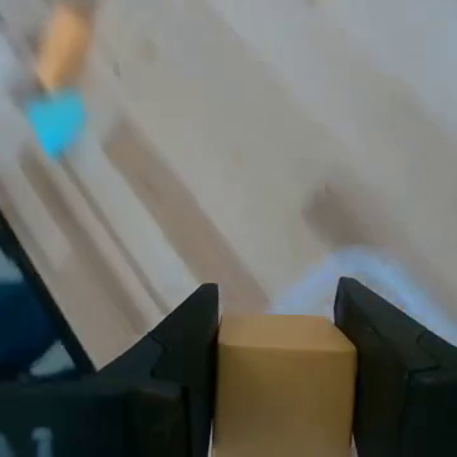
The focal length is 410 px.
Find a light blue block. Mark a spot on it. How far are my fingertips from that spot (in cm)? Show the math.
Where the fingertips would meet: pixel (267, 302), depth ≈ 10.9 cm
Light blue block: pixel (55, 112), depth ≈ 33.1 cm
Forward = object depth − fingertip depth = 33.1 − 10.9 = 22.2 cm
Right of the fingertips ≈ -15.0 cm
Down from the fingertips ≈ -11.5 cm
Straight-line distance = √(forward² + right² + down²) = √(22.2² + (-15.0)² + (-11.5)²) = 29.2 cm
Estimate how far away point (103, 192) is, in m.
0.332
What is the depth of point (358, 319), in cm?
8.2
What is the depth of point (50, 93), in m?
0.354
